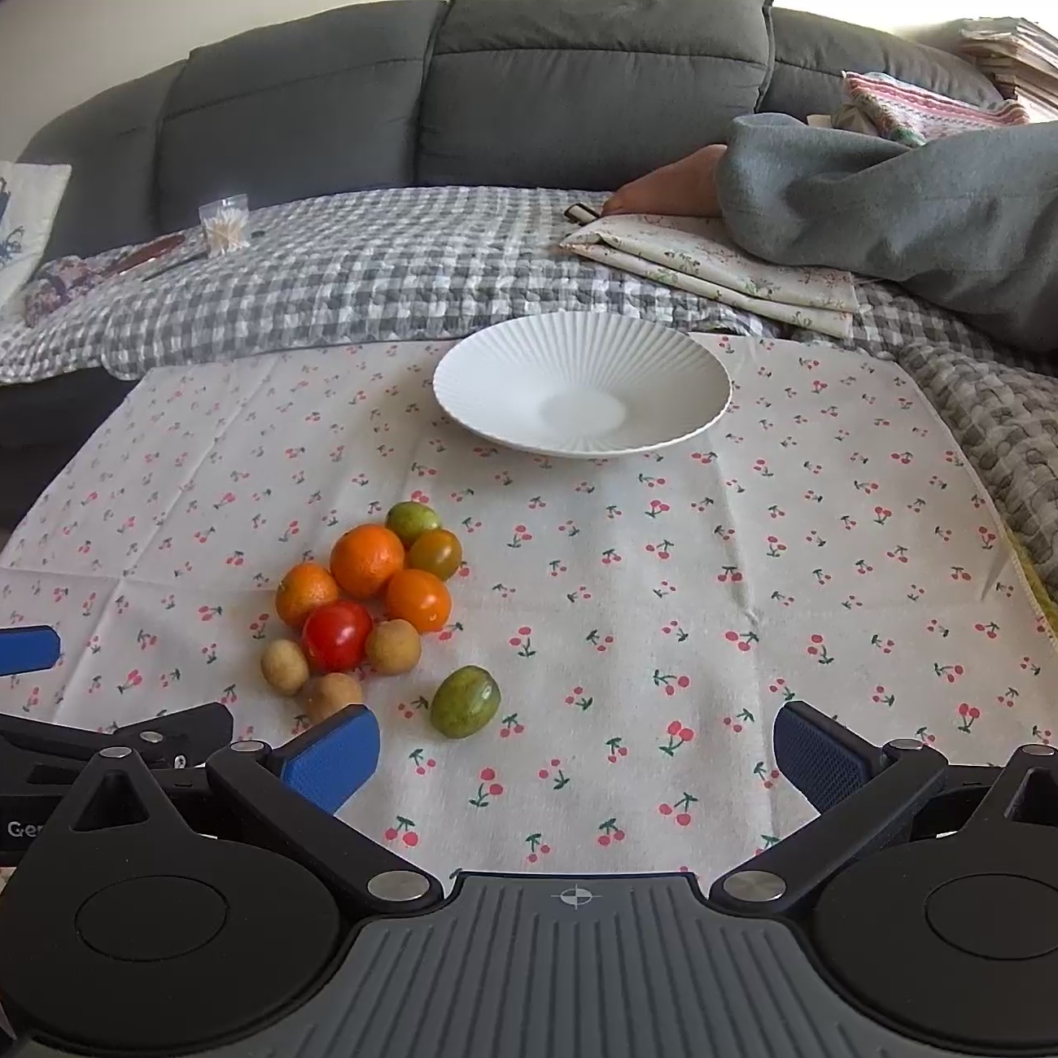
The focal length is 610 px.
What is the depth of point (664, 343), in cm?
48.3
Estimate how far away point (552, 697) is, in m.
0.29
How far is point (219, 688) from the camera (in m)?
0.29
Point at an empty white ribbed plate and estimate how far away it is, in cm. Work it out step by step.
Location: (583, 395)
Opposite edges: (432, 382), (732, 388)
Apparent size = √((732 − 432)² + (388 − 382)²) = 300 px
Physical size ≈ 21.9 cm
Distance from the camera = focal length × physical size / apparent size = 610 × 21.9 / 300 = 44.5 cm
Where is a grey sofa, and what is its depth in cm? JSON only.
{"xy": [495, 90], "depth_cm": 80.3}
